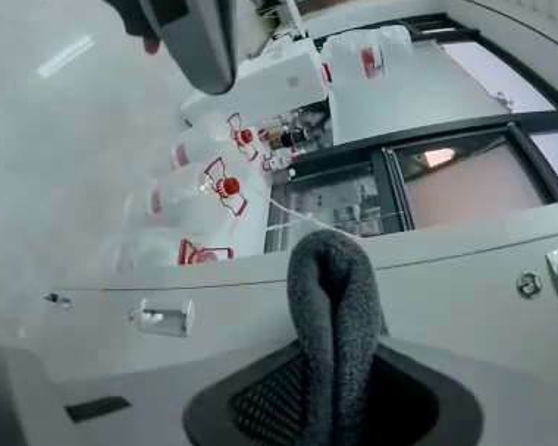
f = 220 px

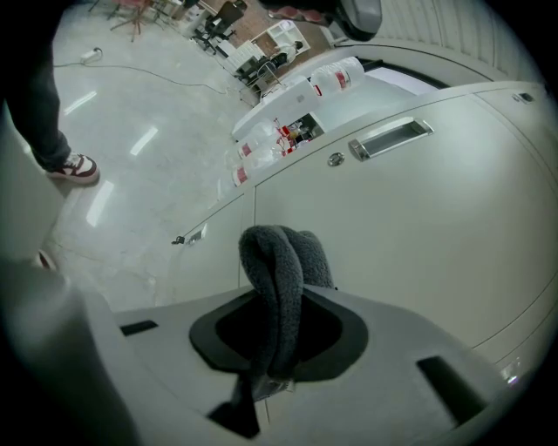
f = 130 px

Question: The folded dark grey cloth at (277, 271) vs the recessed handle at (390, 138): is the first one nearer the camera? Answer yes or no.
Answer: yes

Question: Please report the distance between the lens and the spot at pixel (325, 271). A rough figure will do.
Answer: I'd say 115 mm.

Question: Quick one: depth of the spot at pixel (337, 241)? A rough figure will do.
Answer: 119 mm or so.

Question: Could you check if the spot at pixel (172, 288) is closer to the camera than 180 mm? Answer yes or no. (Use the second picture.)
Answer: no

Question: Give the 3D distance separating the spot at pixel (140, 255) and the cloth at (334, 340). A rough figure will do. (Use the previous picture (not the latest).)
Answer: It's about 677 mm.

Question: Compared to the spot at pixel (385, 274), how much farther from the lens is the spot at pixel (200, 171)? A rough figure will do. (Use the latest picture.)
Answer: Close to 621 mm.

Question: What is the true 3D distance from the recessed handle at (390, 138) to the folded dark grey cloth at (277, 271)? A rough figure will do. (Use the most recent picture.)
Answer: roughly 193 mm

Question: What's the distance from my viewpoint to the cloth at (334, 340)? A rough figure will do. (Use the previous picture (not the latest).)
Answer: Maybe 82 mm.

